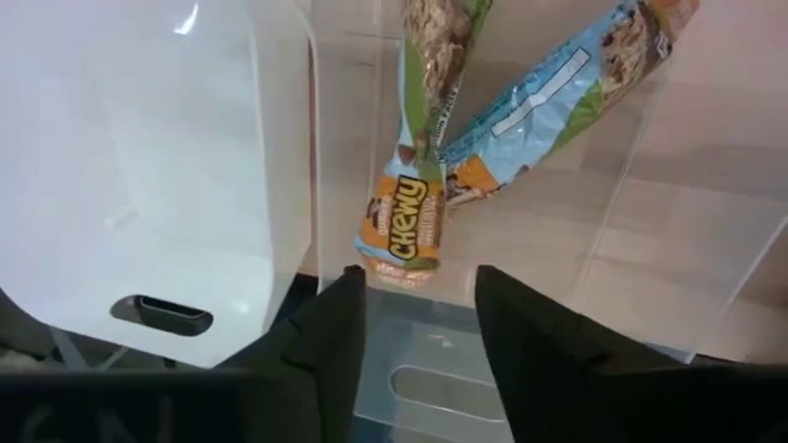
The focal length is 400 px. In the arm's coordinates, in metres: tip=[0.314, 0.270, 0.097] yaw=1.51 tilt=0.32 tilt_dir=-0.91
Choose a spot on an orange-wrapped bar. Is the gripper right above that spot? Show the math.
Orange-wrapped bar: at (413, 202)
Going straight down, the gripper lands at: (457, 174)
Error right in the image ~ -0.015 m
Error up in the image ~ -0.004 m
Image right, in the arm's axes = (cos(yaw), sin(yaw)) = (cos(1.51), sin(1.51)) = (0.061, 0.998)
Image up, in the arm's axes = (-sin(yaw), cos(yaw)) = (-0.998, 0.061)
Move = error right * image right + error up * image up = -0.015 * (0.061, 0.998) + (-0.004) * (-0.998, 0.061) = (0.003, -0.015) m
New position = tip + move = (0.314, 0.270) + (0.003, -0.015) = (0.317, 0.255) m
Length of the move = sqrt(0.003**2 + (-0.015)**2) = 0.015 m
Lined up (within 0.02 m)? 0.015 < 0.02, so yes
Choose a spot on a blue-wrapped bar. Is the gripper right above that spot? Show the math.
Blue-wrapped bar: at (555, 91)
Going straight down, the gripper lands at: (457, 174)
Error right in the image ~ 0.032 m
Error up in the image ~ 0.035 m
Image right, in the arm's axes = (cos(yaw), sin(yaw)) = (cos(1.51), sin(1.51)) = (0.061, 0.998)
Image up, in the arm's axes = (-sin(yaw), cos(yaw)) = (-0.998, 0.061)
Move = error right * image right + error up * image up = 0.032 * (0.061, 0.998) + 0.035 * (-0.998, 0.061) = (-0.033, 0.034) m
New position = tip + move = (0.314, 0.270) + (-0.033, 0.034) = (0.281, 0.304) m
Length of the move = sqrt((-0.033)**2 + 0.034**2) = 0.047 m
Lined up (within 0.02 m)? 0.047 >= 0.02, so no
